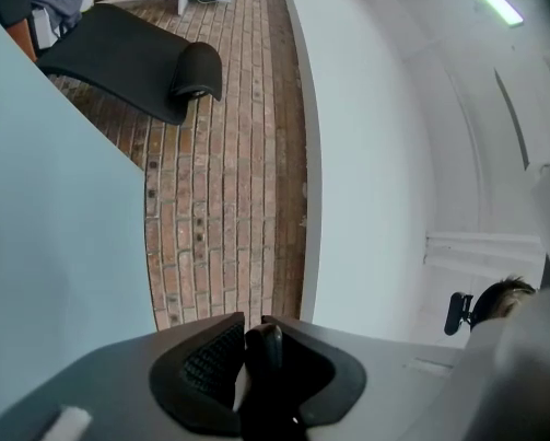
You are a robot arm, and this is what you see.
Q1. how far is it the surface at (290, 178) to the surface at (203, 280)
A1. 58.4 centimeters

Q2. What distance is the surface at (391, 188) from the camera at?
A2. 89.8 centimeters

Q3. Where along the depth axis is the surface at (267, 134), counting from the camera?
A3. 70.9 centimeters

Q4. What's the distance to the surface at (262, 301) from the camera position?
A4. 71.1 centimeters

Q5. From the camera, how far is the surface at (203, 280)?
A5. 59.0 centimeters

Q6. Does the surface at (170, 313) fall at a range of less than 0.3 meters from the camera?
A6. No

